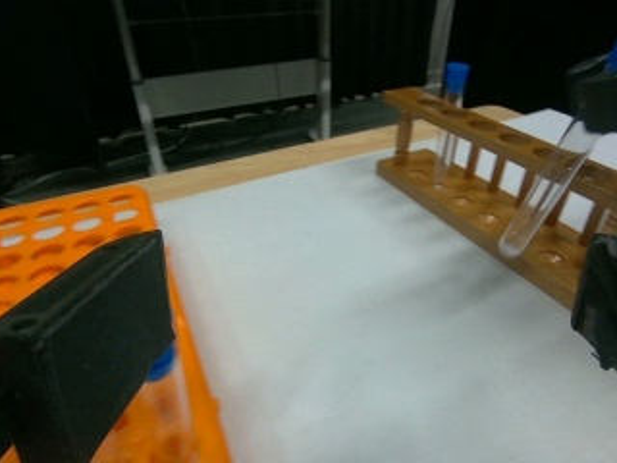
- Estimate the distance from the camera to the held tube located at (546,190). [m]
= 0.193
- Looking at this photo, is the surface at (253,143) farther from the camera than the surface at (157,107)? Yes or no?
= yes
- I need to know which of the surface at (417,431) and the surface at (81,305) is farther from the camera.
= surface at (417,431)
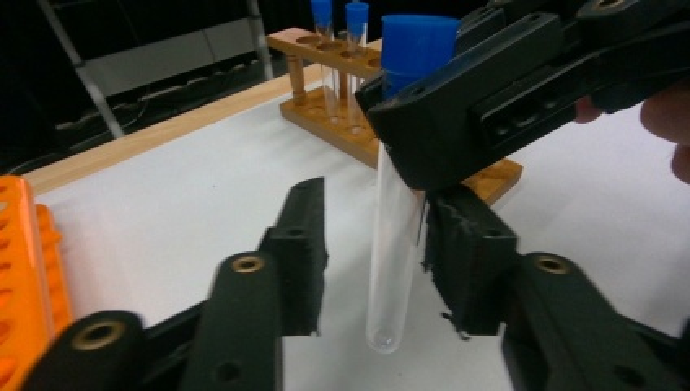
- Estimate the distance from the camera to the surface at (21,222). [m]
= 0.212
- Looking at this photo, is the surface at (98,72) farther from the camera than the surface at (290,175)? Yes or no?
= yes
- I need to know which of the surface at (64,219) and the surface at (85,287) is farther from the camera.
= surface at (64,219)
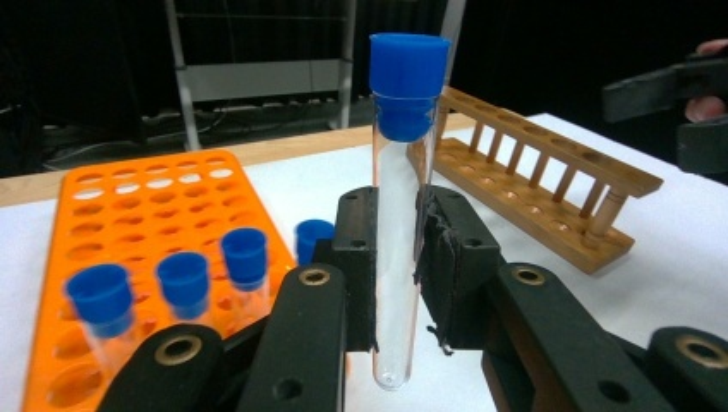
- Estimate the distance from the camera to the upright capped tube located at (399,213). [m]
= 0.079
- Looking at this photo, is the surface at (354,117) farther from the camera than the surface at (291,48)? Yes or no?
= yes
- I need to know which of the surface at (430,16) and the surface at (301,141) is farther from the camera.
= surface at (430,16)
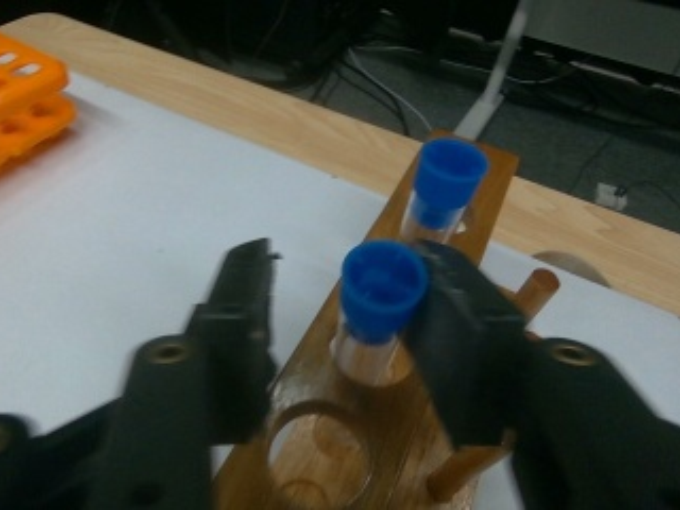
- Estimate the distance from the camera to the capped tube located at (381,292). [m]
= 0.082
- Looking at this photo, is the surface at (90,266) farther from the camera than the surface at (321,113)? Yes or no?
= no
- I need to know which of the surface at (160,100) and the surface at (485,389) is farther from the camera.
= surface at (160,100)
